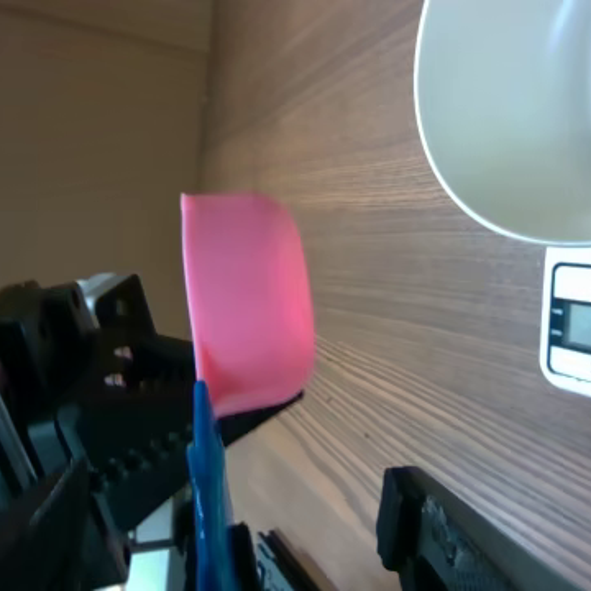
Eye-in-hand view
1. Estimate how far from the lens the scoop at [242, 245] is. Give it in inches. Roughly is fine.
Around 6 inches.
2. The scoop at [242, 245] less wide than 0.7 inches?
no
